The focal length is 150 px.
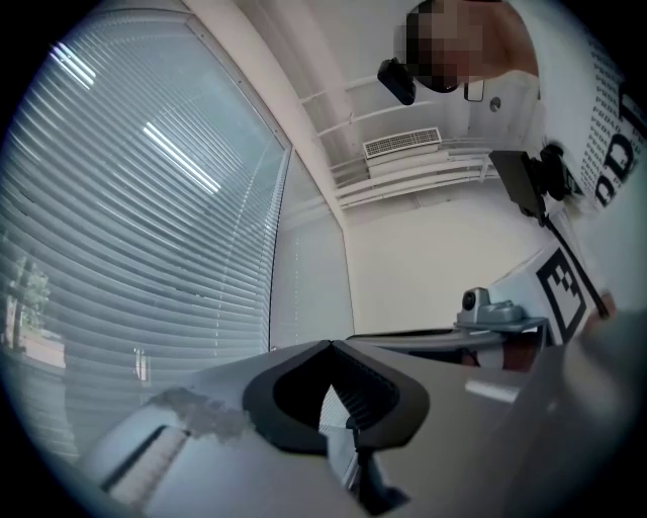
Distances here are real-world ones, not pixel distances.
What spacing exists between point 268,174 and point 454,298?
2.00m

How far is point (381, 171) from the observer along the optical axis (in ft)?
5.86

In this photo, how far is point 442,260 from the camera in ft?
5.05

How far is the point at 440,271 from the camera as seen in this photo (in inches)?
59.39

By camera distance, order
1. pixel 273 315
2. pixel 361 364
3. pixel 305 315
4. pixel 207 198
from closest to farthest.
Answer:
1. pixel 361 364
2. pixel 207 198
3. pixel 273 315
4. pixel 305 315

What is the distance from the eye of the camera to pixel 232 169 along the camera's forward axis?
442 mm

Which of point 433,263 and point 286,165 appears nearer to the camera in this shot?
point 286,165

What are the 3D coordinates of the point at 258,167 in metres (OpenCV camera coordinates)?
(-0.303, -0.415, 0.583)

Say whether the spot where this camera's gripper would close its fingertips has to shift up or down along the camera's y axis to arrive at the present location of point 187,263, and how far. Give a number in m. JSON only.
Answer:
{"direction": "up", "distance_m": 0.047}

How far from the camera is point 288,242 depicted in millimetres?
724

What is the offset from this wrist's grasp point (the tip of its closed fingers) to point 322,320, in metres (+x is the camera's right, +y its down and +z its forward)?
(-0.030, 0.317, 0.799)

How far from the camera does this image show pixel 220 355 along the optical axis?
0.982 feet

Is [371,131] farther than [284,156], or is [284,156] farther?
[371,131]

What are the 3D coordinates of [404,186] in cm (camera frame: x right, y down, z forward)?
(99.7, -94.4, 170.6)

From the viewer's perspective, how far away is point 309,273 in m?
0.88

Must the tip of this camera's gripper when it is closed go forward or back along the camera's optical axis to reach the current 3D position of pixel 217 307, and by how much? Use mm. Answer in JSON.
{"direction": "forward", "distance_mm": 224}

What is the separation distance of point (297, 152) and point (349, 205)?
111.1cm

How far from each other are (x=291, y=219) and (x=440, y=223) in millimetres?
1920

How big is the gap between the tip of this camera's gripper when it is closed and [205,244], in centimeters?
40.3

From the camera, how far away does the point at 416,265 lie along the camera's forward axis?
1631 mm

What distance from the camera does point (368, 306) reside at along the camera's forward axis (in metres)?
1.65

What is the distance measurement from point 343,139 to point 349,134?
10.8 centimetres

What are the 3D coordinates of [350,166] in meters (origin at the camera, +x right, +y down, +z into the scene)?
(0.356, -1.414, 2.056)

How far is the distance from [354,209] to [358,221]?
0.23 m

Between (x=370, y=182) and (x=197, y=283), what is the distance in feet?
6.62

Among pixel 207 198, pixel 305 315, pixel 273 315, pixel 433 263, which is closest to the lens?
pixel 207 198

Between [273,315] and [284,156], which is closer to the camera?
[273,315]
